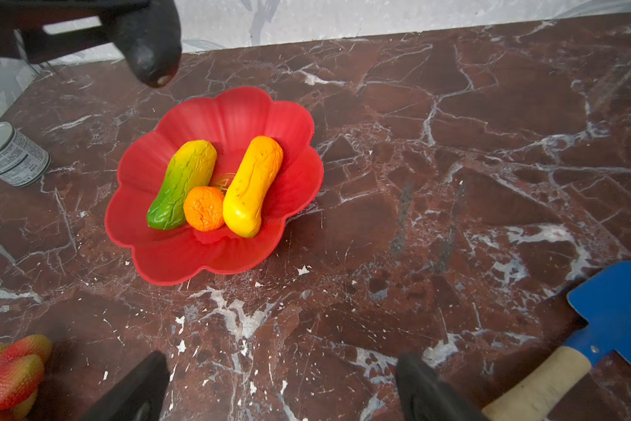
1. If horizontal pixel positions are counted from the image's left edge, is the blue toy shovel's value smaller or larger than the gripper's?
Larger.
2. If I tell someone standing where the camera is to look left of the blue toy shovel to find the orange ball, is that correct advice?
Yes.
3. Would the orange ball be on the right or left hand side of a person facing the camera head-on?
Right.
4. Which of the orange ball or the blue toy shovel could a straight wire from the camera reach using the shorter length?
The blue toy shovel.
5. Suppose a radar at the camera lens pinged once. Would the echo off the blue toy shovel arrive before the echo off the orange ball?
Yes.
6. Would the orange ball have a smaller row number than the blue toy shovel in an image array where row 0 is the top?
Yes.
